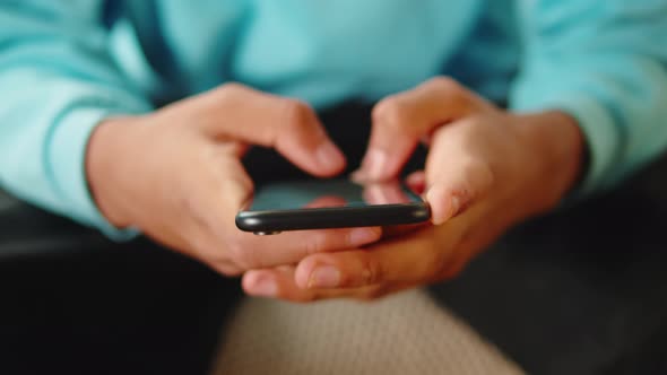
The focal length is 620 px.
The camera sees the black smartphone located at (x=331, y=207) at a depth of 9in.
